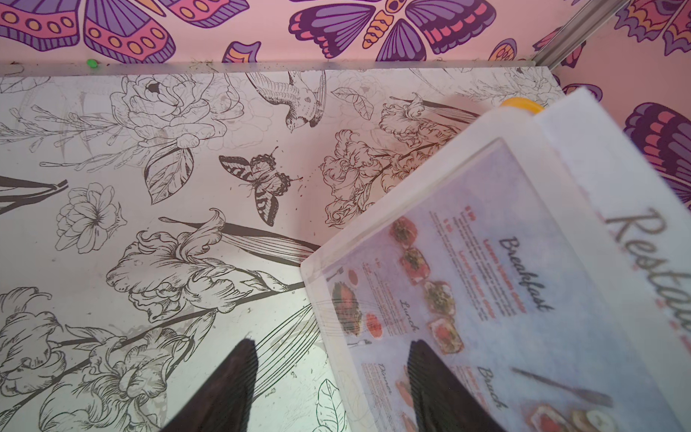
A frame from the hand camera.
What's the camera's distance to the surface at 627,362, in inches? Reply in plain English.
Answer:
The camera is separated from the surface at 627,362 by 3.2 inches.
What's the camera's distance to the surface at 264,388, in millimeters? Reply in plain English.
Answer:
From the lens, the surface at 264,388 is about 222 millimeters away.
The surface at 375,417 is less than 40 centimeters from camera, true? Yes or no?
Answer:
yes
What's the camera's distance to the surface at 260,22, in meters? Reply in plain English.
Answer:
The depth of the surface at 260,22 is 0.318 meters.
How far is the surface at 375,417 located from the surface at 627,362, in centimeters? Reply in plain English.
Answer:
The straight-line distance between the surface at 375,417 and the surface at 627,362 is 16.8 centimeters.
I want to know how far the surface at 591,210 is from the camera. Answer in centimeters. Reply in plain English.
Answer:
From the lens, the surface at 591,210 is about 8.3 centimeters away.
